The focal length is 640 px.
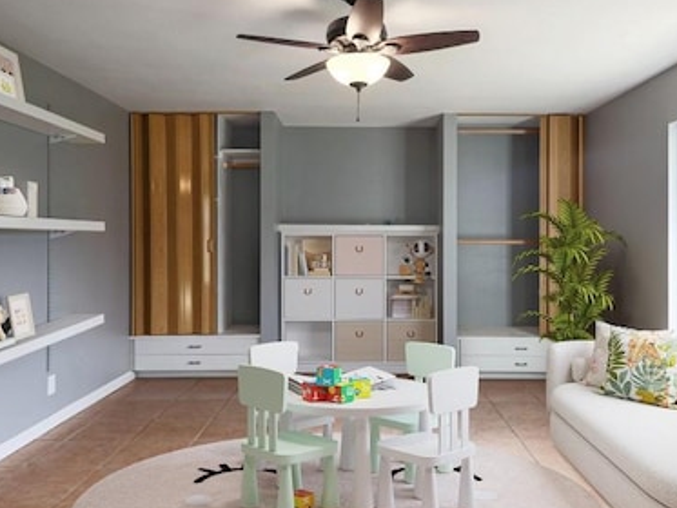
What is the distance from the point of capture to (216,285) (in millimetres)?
5972

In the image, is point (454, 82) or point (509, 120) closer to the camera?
point (454, 82)

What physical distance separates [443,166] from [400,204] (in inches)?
32.1

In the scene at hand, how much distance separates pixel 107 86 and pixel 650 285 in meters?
4.41

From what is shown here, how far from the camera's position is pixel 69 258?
15.4 feet

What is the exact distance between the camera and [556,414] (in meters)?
4.08

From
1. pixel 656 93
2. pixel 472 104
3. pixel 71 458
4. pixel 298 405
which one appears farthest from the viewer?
pixel 472 104

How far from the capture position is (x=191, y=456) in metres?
3.89

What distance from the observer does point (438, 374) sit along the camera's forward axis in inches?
110

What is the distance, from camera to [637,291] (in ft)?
16.3

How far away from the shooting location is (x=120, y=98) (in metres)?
5.43

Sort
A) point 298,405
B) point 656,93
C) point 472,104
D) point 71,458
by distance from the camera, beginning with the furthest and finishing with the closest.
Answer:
point 472,104, point 656,93, point 71,458, point 298,405

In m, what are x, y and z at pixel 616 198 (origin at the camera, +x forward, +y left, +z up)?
(5.34, -2.32, 0.46)

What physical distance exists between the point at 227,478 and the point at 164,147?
3.44 m

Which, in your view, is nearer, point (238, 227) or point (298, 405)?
point (298, 405)

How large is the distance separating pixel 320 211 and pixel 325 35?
317cm

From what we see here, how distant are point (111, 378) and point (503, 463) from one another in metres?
3.46

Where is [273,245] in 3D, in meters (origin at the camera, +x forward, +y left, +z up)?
(6.00, 0.61, 0.08)

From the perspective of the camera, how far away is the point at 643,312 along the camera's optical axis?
16.1 ft

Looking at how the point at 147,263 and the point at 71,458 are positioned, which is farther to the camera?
the point at 147,263

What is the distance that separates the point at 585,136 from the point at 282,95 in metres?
2.86

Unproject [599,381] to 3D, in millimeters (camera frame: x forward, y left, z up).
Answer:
(3979, -1632, -800)

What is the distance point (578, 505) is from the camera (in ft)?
10.3
